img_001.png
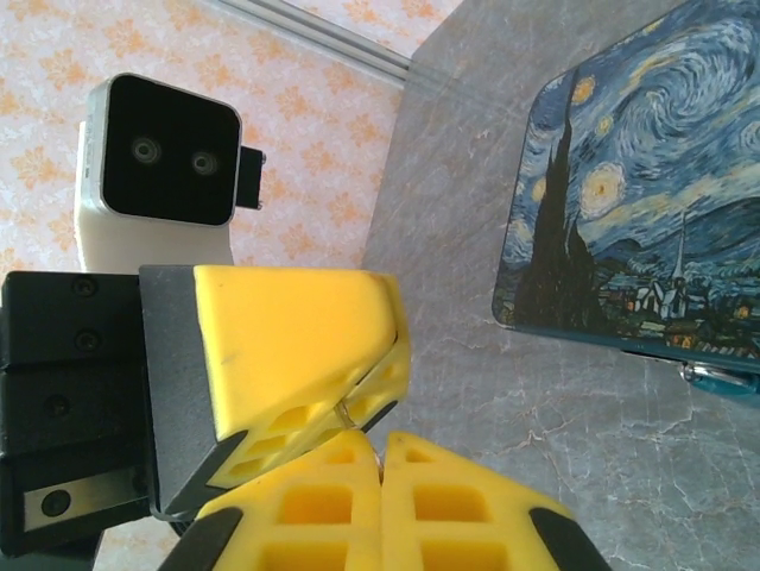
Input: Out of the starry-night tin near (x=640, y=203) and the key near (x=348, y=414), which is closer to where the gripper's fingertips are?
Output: the key
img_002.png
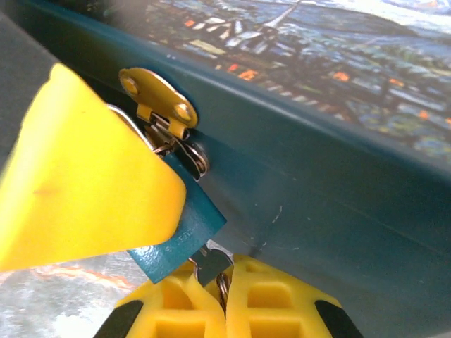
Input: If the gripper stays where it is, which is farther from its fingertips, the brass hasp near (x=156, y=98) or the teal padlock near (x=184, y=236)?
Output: the brass hasp
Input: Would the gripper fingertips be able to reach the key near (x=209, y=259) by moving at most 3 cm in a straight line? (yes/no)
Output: yes
